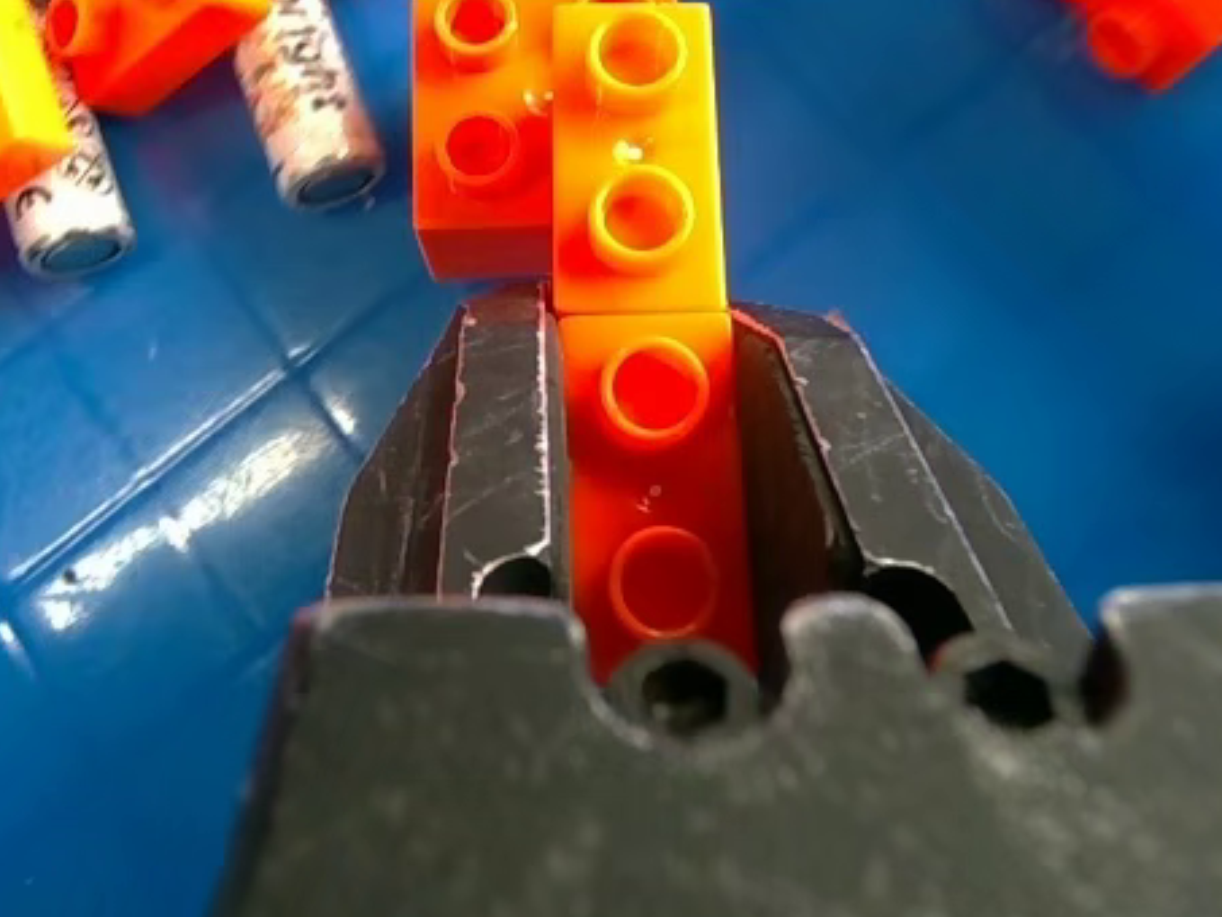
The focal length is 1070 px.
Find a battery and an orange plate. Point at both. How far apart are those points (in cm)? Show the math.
Battery: at (289, 60), depth ≈ 13.5 cm
Orange plate: at (481, 33), depth ≈ 12.2 cm
Gap in the image plane ≈ 2.5 cm
Depth gap = 13.5 - 12.2 = 1.3 cm
Distance = √(gap in the image plane² + depth gap²) = √(2.5² + 1.3²) = 2.8 cm
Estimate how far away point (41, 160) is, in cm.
12.9
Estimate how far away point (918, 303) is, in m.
0.133
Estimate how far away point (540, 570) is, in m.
0.067
